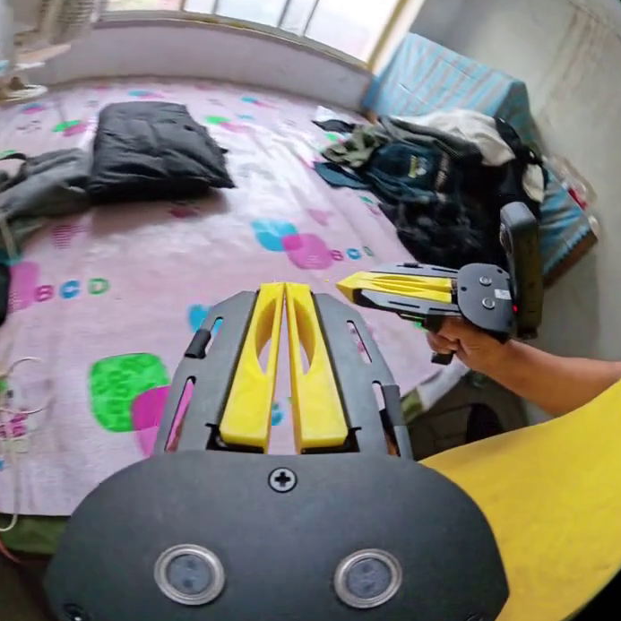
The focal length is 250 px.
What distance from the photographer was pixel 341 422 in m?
0.070

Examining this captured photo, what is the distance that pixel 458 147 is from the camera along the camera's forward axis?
37.32 inches

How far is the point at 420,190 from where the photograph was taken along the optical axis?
1.027 m

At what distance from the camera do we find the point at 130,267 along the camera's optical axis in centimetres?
48.0

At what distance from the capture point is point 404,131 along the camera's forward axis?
1064 millimetres

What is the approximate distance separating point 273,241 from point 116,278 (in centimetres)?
43.2

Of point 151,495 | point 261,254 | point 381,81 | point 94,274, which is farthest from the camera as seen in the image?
point 381,81

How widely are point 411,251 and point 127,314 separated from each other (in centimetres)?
98.5

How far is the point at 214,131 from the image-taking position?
3.131ft

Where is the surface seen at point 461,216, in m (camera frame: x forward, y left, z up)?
(1.096, -0.774, 0.447)

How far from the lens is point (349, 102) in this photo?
216.8cm

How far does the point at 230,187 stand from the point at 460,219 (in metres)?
1.055

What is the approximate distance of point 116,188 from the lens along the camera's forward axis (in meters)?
0.480

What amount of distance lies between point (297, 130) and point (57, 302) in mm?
1511

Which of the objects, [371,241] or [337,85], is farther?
[337,85]

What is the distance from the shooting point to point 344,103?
2.159m

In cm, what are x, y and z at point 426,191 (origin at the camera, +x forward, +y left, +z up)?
(102.8, -55.0, 53.2)

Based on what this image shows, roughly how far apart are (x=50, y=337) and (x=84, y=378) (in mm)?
126

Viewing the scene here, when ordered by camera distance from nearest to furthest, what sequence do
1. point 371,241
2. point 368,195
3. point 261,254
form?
point 261,254
point 371,241
point 368,195

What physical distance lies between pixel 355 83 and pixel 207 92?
1.644 m

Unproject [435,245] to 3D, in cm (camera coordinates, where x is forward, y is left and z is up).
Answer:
(95.0, -51.9, 25.5)

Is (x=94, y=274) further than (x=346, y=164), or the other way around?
(x=346, y=164)
